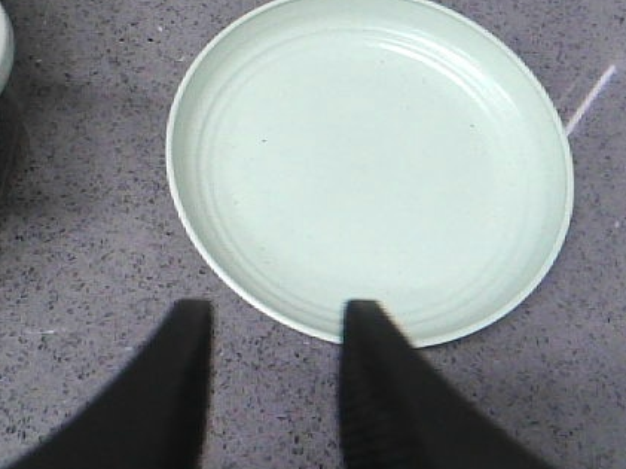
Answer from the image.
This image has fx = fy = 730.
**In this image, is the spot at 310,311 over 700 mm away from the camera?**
no

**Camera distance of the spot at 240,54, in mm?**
388

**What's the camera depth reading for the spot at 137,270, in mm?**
357

